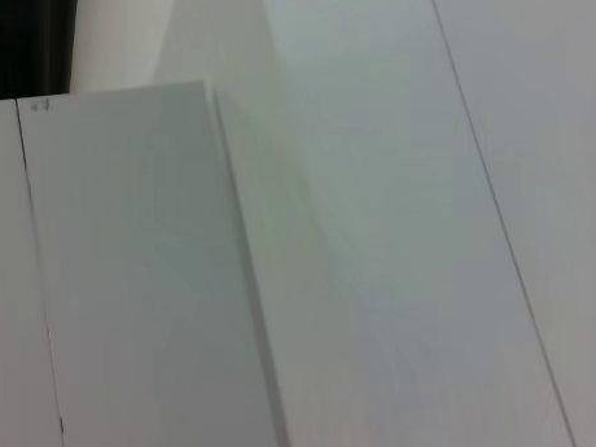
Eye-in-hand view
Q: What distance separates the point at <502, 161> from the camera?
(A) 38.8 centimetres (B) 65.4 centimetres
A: B
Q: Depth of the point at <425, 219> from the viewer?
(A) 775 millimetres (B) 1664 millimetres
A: A
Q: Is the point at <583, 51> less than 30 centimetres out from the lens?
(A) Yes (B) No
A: B
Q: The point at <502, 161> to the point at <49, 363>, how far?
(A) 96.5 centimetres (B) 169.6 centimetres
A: A
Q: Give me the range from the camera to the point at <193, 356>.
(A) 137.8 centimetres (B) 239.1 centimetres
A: A
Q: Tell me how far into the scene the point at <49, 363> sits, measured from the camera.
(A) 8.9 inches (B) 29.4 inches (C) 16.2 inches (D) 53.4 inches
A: D
